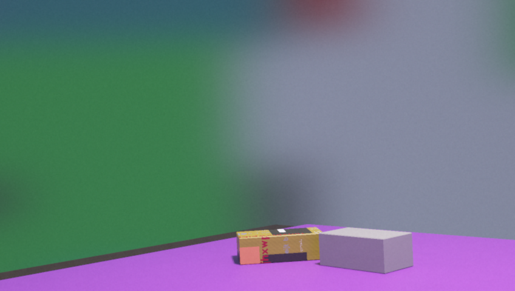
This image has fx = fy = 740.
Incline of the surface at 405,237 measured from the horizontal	89°
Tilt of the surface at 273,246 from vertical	0°
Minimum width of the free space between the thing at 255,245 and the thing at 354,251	0.017 meters
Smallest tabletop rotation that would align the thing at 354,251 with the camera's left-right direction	47°
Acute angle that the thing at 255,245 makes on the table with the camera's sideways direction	5°
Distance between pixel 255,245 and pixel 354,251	0.110 meters
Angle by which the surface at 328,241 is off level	90°
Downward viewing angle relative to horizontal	1°
